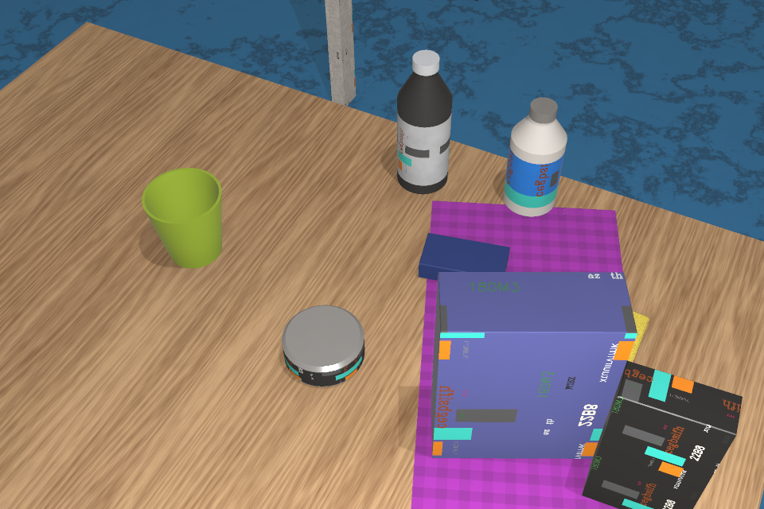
Question: Would you say the can at (323, 345) or the box at (527, 362) is farther from the camera?
Answer: The can is the farther one.

Question: Measure how far the can at (323, 345) and the box at (527, 362) are from each other.
Answer: Looks like 249 mm.

Question: what depth is the bottle at (535, 161) at
Answer: It's roughly 980 mm from the lens.

Question: What's the as-the-crow-flies distance from the bottle at (535, 161) to the spot at pixel (55, 374)?
Answer: Straight line: 568 mm.

Question: How far is the spot at pixel (577, 10) from the spot at pixel (454, 48)?
Answer: Close to 472 mm.

Question: How far into the scene is the spot at pixel (461, 404), counting from the camera?
Answer: Around 763 mm.

